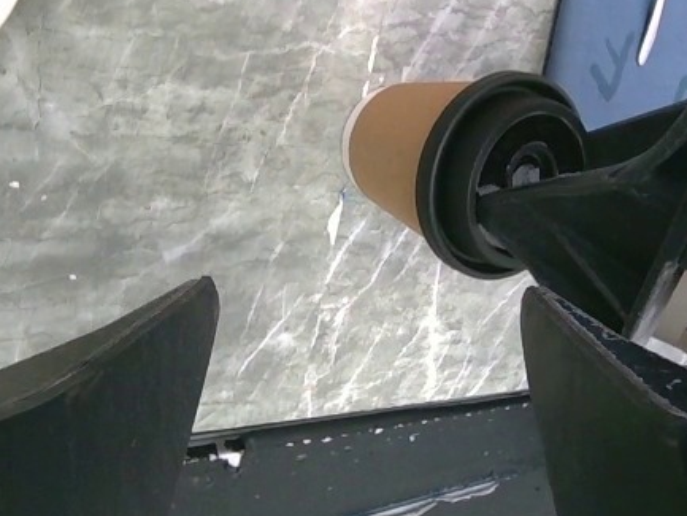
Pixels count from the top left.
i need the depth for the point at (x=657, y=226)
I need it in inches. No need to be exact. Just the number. 7
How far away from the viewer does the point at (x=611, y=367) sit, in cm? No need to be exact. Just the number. 9
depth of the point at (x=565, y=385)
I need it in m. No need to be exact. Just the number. 0.11
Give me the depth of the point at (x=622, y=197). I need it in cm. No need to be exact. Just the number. 17
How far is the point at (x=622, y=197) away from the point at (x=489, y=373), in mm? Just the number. 286
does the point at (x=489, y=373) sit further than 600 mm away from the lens nope
